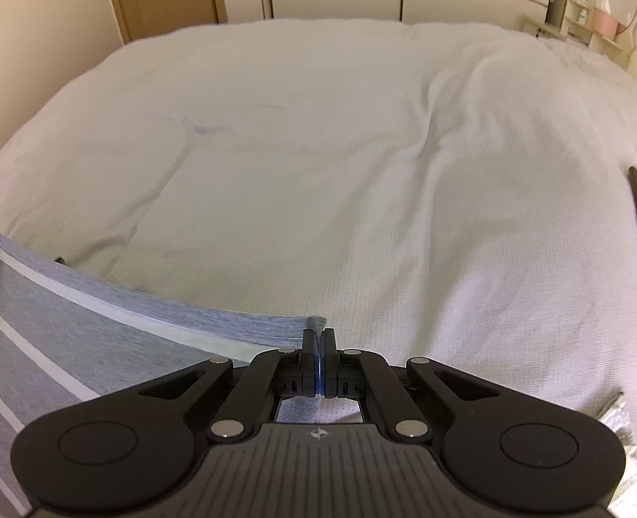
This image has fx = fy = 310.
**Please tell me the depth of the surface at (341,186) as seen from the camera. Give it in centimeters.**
28.5 centimeters

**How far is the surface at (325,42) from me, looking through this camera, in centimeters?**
54.7 centimeters

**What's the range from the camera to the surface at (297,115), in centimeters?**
36.7 centimeters

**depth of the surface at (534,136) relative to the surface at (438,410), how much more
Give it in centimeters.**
19.3 centimeters

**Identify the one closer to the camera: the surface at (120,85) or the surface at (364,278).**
the surface at (364,278)

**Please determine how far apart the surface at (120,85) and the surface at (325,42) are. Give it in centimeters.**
47.5 centimeters

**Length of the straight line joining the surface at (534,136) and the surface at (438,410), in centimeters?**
32.8 centimeters

